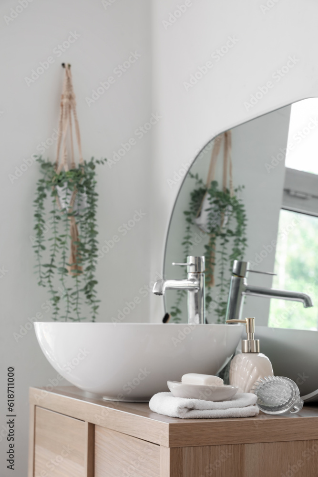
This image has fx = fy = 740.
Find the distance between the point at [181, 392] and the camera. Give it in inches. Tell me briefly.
The point at [181, 392] lies at roughly 52.0 in from the camera.
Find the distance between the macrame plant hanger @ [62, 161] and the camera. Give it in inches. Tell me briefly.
The macrame plant hanger @ [62, 161] lies at roughly 86.5 in from the camera.
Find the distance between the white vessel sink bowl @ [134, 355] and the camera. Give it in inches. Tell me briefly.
The white vessel sink bowl @ [134, 355] lies at roughly 55.6 in from the camera.
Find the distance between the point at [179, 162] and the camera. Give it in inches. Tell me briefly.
The point at [179, 162] lies at roughly 88.4 in from the camera.
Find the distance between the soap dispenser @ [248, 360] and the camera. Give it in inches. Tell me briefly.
The soap dispenser @ [248, 360] lies at roughly 56.8 in from the camera.
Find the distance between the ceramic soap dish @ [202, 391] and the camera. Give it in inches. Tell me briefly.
The ceramic soap dish @ [202, 391] lies at roughly 51.4 in from the camera.
